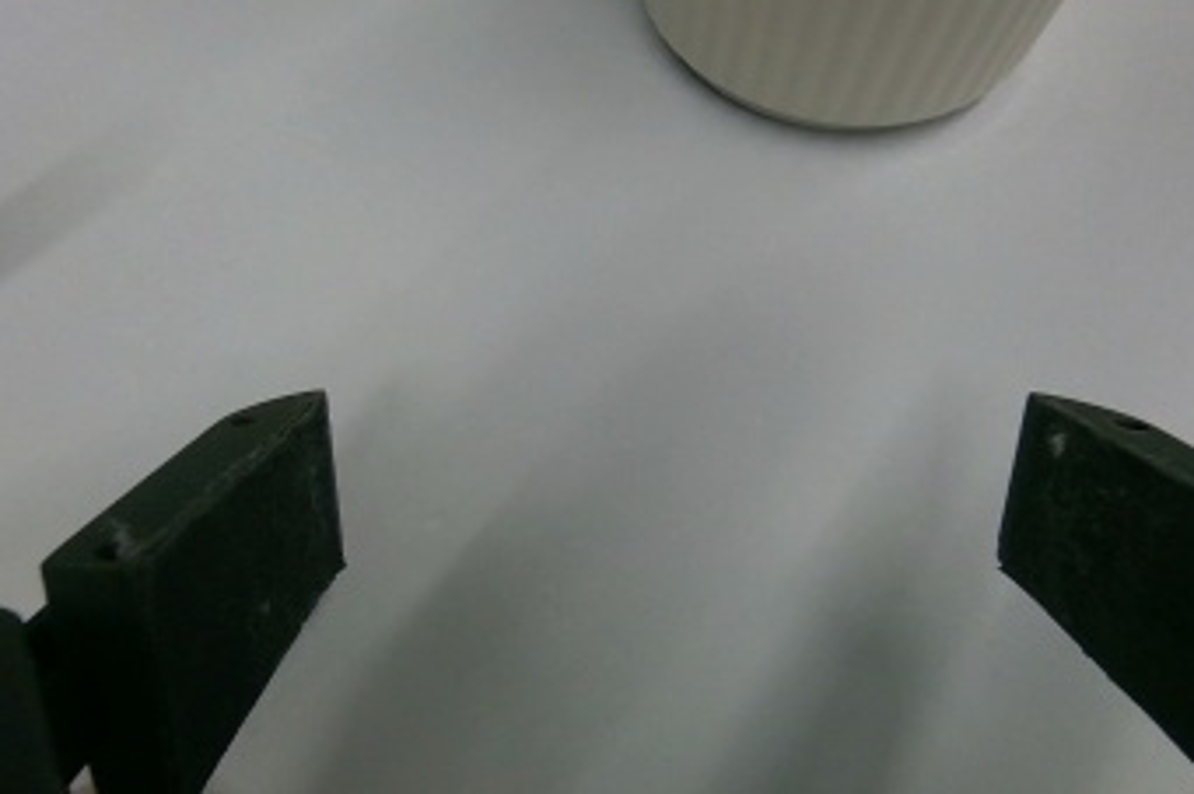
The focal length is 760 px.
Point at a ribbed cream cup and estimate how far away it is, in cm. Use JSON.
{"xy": [845, 40], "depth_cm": 12.9}
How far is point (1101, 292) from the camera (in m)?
0.139
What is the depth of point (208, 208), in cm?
14.5
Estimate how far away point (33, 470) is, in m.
0.122
